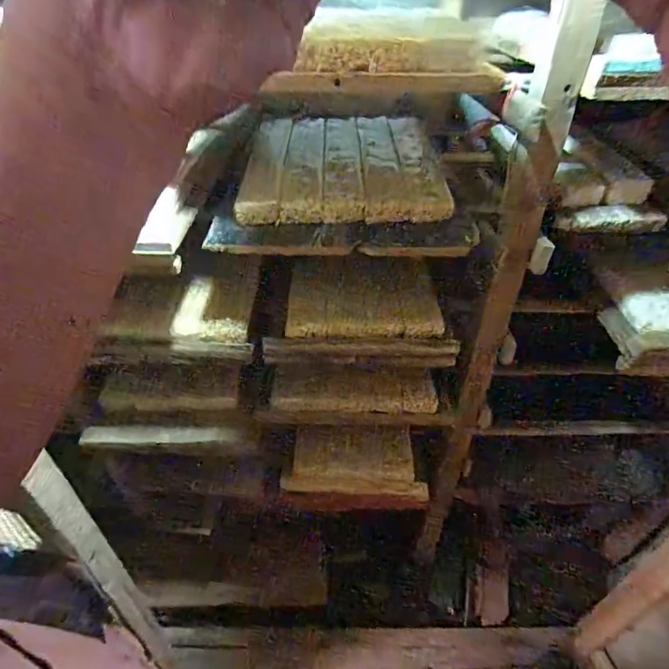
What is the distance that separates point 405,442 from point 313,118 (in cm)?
72.0

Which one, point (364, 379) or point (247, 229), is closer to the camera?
point (247, 229)

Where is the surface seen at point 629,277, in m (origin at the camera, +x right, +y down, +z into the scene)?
(0.511, -0.099, 0.745)

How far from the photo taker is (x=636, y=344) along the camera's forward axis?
723 mm

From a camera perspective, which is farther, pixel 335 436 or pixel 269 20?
pixel 335 436

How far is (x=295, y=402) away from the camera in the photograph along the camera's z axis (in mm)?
875

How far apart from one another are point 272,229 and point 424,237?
22.6 centimetres

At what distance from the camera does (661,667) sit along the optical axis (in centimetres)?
100.1

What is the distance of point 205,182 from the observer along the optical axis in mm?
705

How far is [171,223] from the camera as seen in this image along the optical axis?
1.960ft

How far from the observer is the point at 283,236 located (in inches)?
25.11

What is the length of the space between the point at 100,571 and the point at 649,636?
124.0cm

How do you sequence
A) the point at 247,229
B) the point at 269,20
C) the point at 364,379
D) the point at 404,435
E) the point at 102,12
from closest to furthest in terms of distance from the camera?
the point at 102,12
the point at 269,20
the point at 247,229
the point at 364,379
the point at 404,435

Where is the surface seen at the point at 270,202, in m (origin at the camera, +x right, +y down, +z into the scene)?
(-0.092, -0.191, 0.623)

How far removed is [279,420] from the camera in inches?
34.90

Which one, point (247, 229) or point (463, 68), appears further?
point (247, 229)

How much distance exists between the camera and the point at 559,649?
3.897 ft

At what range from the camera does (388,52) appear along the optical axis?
1.603 feet

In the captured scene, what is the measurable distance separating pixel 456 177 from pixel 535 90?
0.16m

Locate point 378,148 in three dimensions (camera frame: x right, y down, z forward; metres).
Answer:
(0.078, -0.326, 0.752)

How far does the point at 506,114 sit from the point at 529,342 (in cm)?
48.7

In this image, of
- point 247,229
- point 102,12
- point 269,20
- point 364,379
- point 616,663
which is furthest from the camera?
point 616,663

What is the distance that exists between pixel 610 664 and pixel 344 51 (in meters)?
1.49
